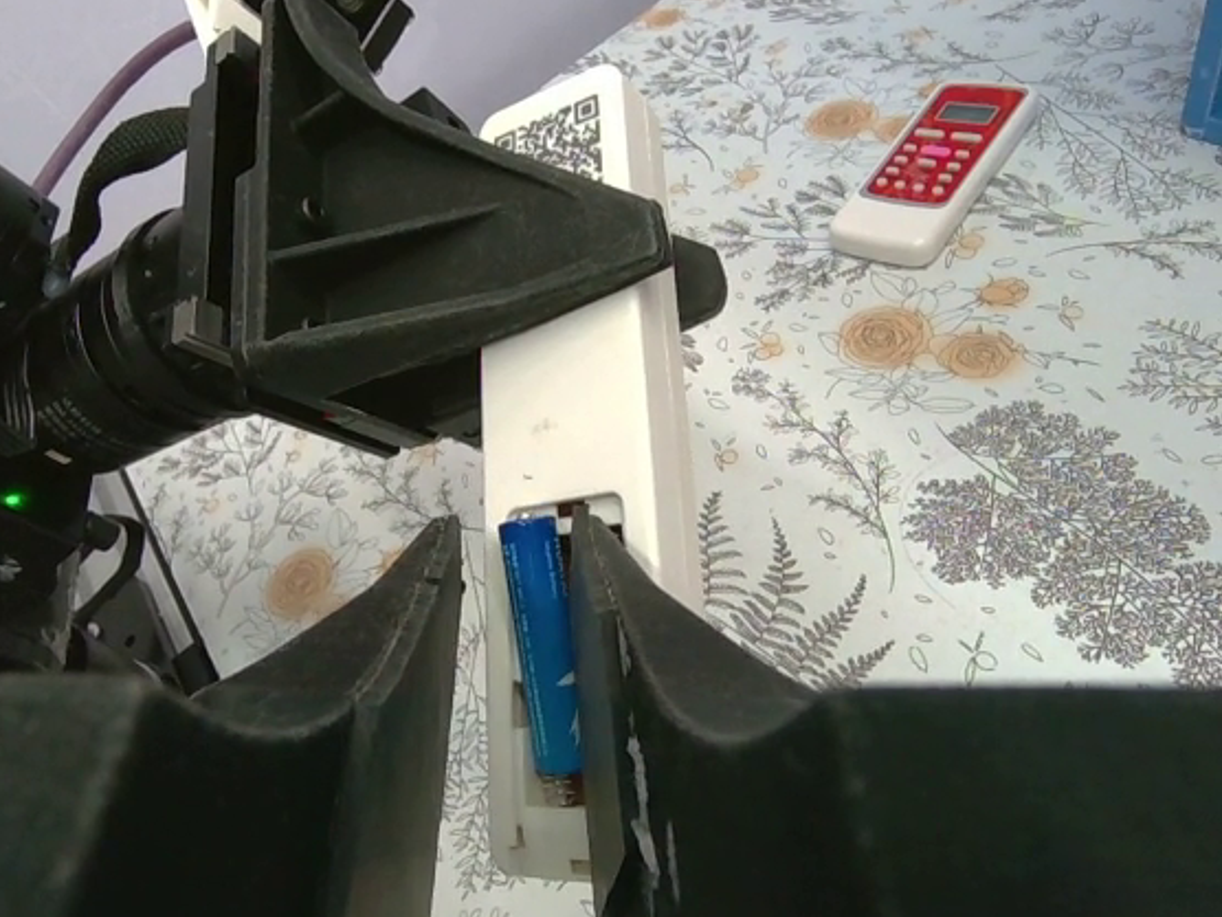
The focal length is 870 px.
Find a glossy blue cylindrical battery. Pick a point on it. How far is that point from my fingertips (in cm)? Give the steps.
Where the fingertips would meet: at (515, 538), depth ≈ 14.9 cm
Glossy blue cylindrical battery: at (530, 539), depth ≈ 14.5 cm
Ahead = object depth - fingertip depth = 14.5 - 14.9 = -0.4 cm
Right of the fingertips ≈ 0.3 cm
Down from the fingertips ≈ 0.0 cm
Straight-line distance = √(ahead² + right² + down²) = √((-0.4)² + 0.3² + 0.0²) = 0.5 cm
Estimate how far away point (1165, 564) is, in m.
0.291
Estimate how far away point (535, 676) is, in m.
0.139
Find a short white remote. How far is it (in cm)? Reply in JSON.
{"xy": [970, 126], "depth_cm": 44.0}
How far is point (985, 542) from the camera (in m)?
0.318
